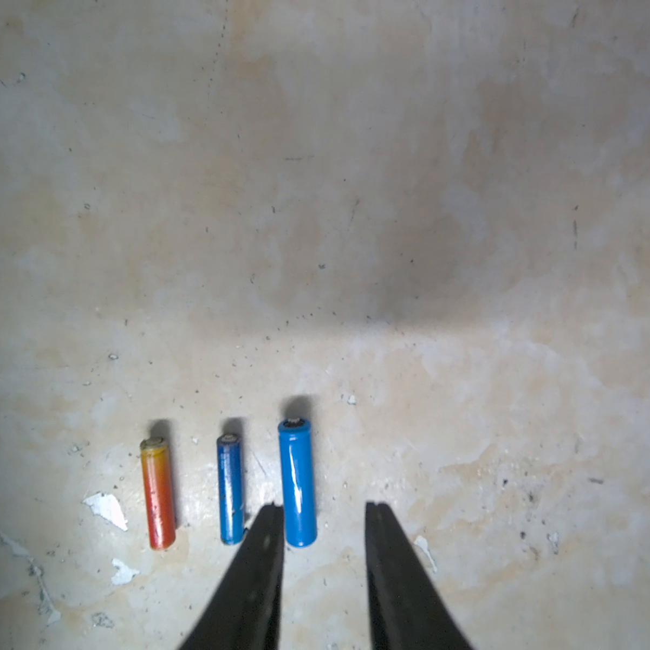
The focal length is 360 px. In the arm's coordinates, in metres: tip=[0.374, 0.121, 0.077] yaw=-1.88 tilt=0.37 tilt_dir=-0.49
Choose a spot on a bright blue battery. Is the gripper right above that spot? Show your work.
Bright blue battery: at (296, 445)
Spot straight below the gripper: (300, 441)
Error right in the image ≈ -0.002 m
Error up in the image ≈ -0.002 m
Image right, in the arm's axes = (cos(yaw), sin(yaw)) = (cos(-1.88), sin(-1.88)) = (-0.304, -0.953)
Image up, in the arm's axes = (-sin(yaw), cos(yaw)) = (0.953, -0.304)
Move = error right × image right + error up × image up = -0.002 × (-0.304, -0.953) + (-0.002) × (0.953, -0.304) = (-0.001, 0.003) m
New position = tip + move = (0.374, 0.121) + (-0.001, 0.003) = (0.373, 0.124) m
Length of the move = √((-0.001)² + 0.003²) = 0.003 m
Lined up (within 0.02 m)? 0.003 < 0.02, so yes
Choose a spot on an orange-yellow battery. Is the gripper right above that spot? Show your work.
Orange-yellow battery: at (155, 445)
Spot straight below the gripper: (300, 441)
Error right in the image ≈ -0.059 m
Error up in the image ≈ -0.003 m
Image right, in the arm's axes = (cos(yaw), sin(yaw)) = (cos(-1.88), sin(-1.88)) = (-0.304, -0.953)
Image up, in the arm's axes = (-sin(yaw), cos(yaw)) = (0.953, -0.304)
Move = error right × image right + error up × image up = -0.059 × (-0.304, -0.953) + (-0.003) × (0.953, -0.304) = (0.015, 0.057) m
New position = tip + move = (0.374, 0.121) + (0.015, 0.057) = (0.389, 0.178) m
Length of the move = √(0.015² + 0.057²) = 0.059 m
Lined up (within 0.02 m)? 0.059 ≥ 0.02, so no
